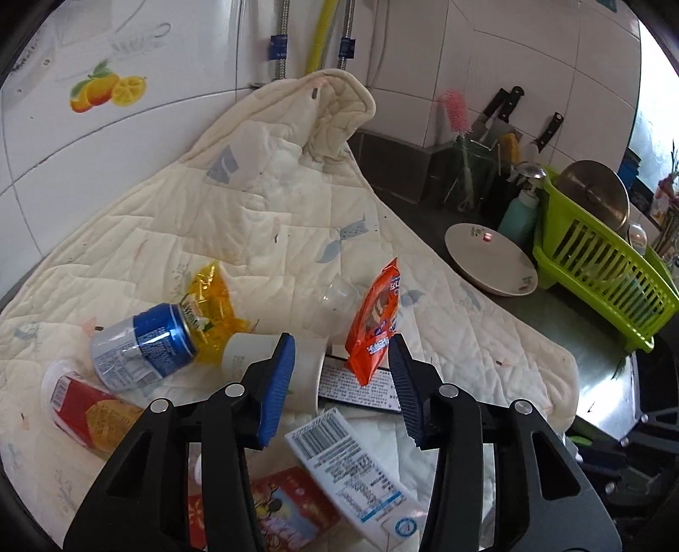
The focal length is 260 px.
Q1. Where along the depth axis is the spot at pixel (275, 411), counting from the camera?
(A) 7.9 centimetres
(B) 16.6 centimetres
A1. A

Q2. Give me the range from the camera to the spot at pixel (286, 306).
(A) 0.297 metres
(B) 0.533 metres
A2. A

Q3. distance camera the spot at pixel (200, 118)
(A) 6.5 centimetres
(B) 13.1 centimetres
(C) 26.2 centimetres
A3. C

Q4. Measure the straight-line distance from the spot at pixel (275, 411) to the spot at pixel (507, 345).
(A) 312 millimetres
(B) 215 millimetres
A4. A

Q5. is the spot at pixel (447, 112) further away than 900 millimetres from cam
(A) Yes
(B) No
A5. B

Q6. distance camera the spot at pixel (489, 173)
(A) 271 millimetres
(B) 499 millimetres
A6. B

